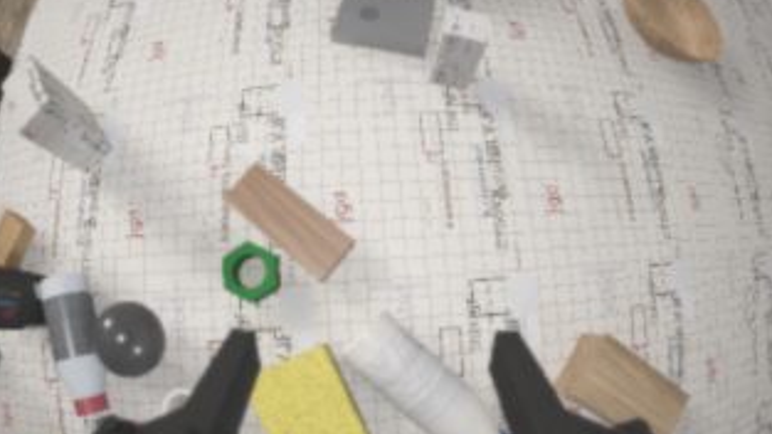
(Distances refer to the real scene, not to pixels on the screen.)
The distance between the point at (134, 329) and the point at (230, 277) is 0.077 metres.
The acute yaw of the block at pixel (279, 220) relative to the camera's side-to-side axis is 39°.
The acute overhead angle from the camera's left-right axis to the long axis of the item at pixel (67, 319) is 73°.
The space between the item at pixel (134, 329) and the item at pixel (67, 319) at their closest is 0.007 metres.
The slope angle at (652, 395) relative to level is 0°.
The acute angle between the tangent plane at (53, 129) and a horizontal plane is 90°.
